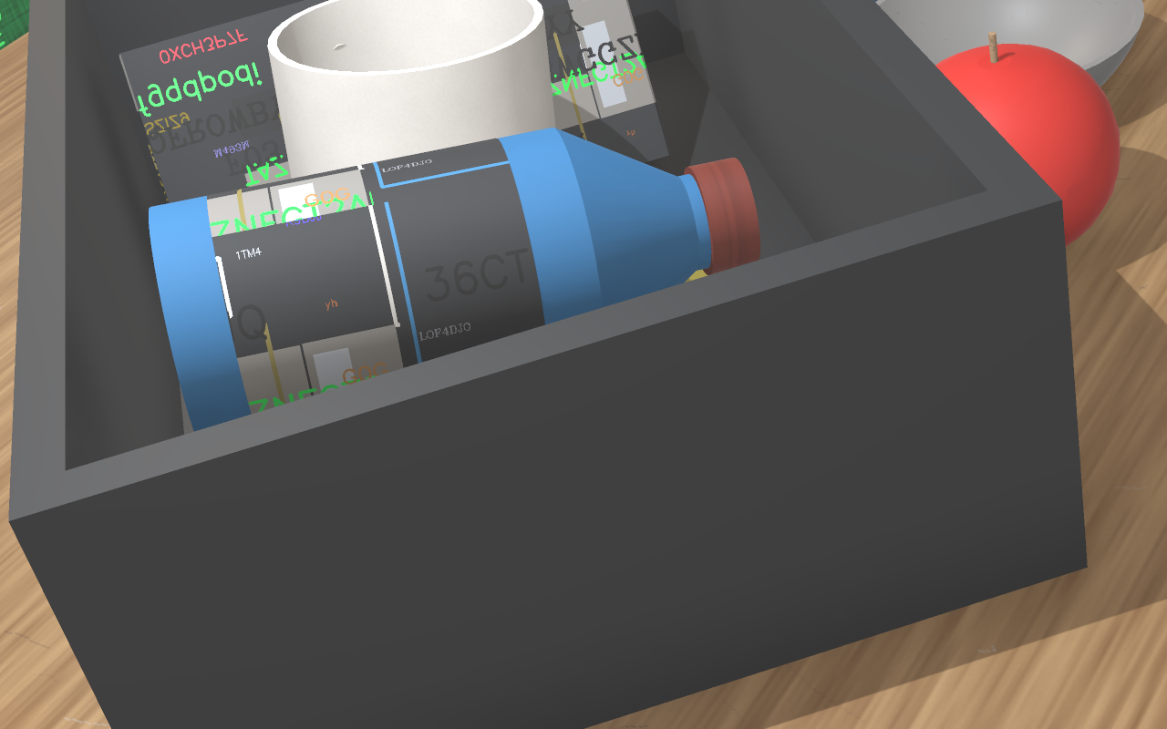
The distance from point (203, 457) to the bottle located at (424, 260) is 7.5 centimetres.
The actual distance between point (1110, 247) and point (1019, 413) is close to 17.9 centimetres.
The camera sees the bottle located at (424, 260) at a depth of 47.3 centimetres.
In this image, point (388, 138) is behind point (203, 457) by roughly 14.8 centimetres.
In this photo, of point (1019, 413) and point (1110, 247), the more distant one is point (1110, 247).
